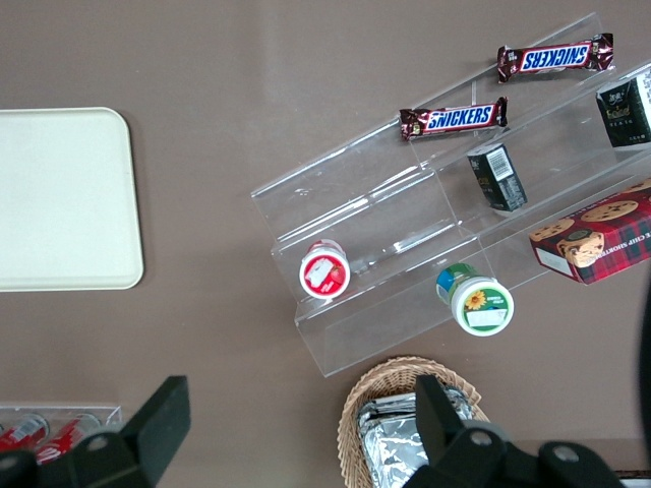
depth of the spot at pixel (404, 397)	0.573 m.
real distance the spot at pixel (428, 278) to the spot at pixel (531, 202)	0.172 m.
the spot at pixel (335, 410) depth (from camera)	0.629 m.
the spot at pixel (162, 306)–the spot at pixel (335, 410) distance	0.307 m.
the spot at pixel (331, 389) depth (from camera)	0.624 m.
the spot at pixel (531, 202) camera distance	0.551 m.
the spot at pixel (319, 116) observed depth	0.549 m.
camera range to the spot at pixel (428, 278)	0.559 m.
